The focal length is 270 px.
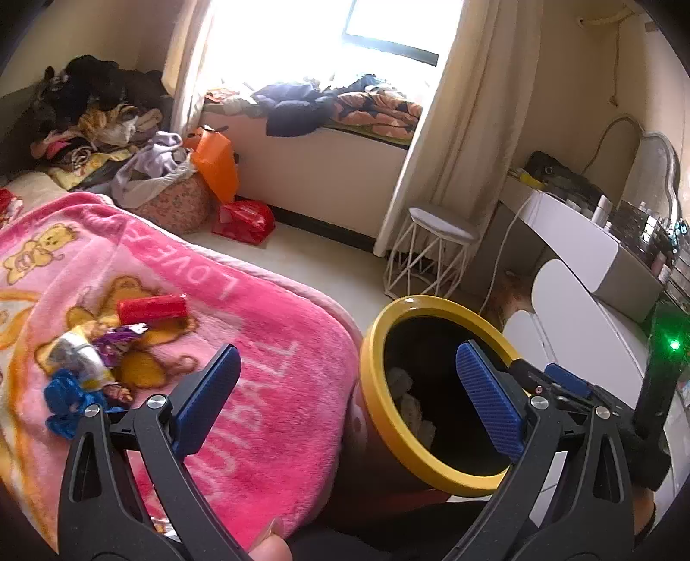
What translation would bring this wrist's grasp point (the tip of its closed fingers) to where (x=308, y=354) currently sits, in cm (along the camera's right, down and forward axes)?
(-4.1, 5.6, 16.1)

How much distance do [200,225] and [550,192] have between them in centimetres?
185.6

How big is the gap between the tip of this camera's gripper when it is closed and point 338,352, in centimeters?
20.2

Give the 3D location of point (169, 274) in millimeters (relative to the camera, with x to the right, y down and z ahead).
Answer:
(-248, -1, 315)

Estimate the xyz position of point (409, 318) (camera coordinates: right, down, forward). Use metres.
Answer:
(0.084, 0.057, 0.338)

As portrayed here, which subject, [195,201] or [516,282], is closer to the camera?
[516,282]

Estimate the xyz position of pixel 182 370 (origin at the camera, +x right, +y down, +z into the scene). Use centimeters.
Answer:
(-16.3, 9.6, 21.7)

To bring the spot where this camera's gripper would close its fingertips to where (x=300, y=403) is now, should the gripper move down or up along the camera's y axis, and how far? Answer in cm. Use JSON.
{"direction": "down", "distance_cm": 9.3}

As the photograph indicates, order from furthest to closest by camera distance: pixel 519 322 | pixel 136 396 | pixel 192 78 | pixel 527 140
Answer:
pixel 192 78
pixel 527 140
pixel 519 322
pixel 136 396

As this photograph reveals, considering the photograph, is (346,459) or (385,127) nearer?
(346,459)

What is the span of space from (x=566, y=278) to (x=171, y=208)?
65.48 inches

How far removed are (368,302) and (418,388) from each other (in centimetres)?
81.7

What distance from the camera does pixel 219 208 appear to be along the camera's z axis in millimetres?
1381

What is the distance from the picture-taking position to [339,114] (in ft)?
4.045

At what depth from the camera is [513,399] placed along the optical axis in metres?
0.068

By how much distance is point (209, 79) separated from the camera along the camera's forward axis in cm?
129.1

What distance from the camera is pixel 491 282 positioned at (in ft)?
4.288

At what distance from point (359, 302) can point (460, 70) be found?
1208 millimetres

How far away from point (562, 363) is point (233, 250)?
4.713 feet

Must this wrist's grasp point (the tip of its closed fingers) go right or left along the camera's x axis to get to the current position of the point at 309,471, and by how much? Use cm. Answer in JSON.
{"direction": "left", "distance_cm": 3.1}

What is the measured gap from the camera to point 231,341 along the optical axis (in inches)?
10.86

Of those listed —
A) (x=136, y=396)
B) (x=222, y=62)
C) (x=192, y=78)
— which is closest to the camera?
(x=136, y=396)

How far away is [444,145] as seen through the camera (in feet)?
3.582

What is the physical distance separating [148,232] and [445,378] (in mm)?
569

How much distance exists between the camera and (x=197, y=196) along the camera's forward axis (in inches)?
49.25

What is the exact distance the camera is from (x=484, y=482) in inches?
6.18

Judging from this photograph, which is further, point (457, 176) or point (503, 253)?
point (503, 253)
